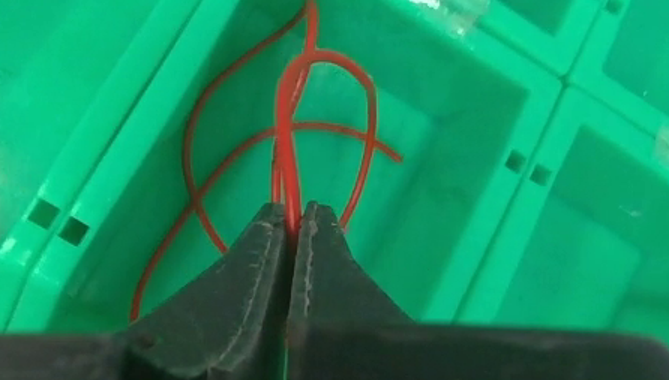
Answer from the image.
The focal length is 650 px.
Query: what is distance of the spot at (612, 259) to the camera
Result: 31.4 centimeters
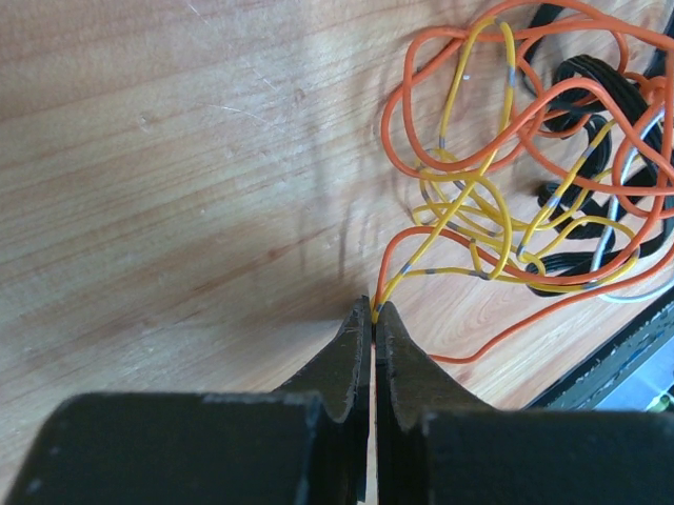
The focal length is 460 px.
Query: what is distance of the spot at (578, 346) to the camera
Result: 33.7 centimeters
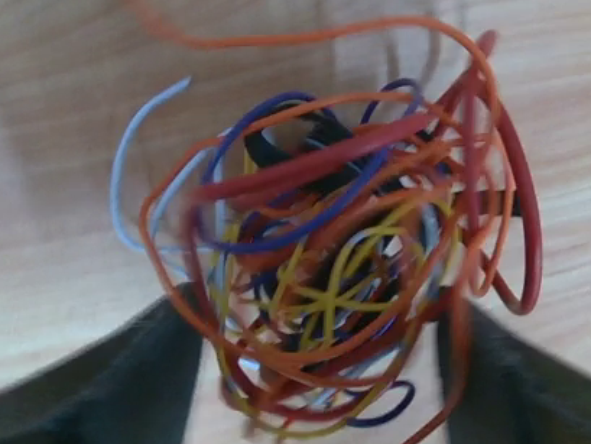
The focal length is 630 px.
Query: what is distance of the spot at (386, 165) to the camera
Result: 13.5 centimeters
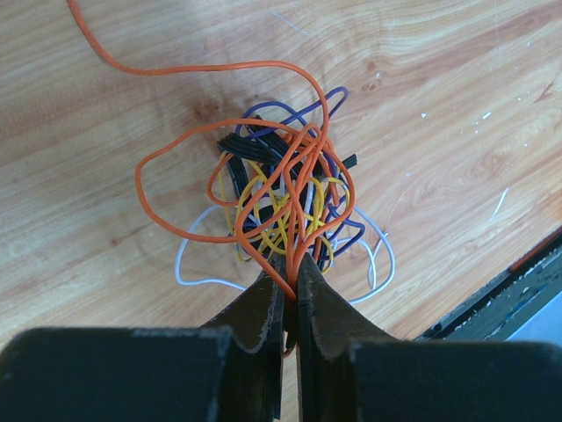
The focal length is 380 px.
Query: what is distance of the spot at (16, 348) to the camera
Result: 3.3 centimeters
